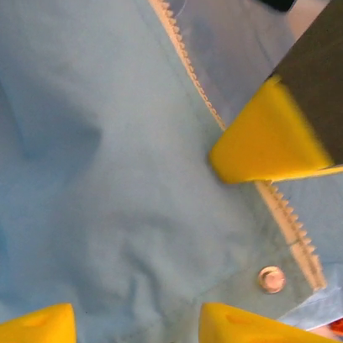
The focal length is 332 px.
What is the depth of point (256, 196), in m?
0.138
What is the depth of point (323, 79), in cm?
10.7
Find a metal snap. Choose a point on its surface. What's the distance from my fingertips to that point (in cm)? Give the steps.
Where the fingertips would meet: at (137, 319), depth ~ 9.4 cm
Metal snap: at (271, 279), depth ~ 12.9 cm
Forward = object depth - fingertip depth = 12.9 - 9.4 = 3.5 cm
Right of the fingertips ~ 5.4 cm
Down from the fingertips ~ -0.2 cm
Distance = sqrt(forward**2 + right**2 + down**2) = sqrt(3.5**2 + 5.4**2 + (-0.2)**2) = 6.4 cm
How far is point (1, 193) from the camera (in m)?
0.168
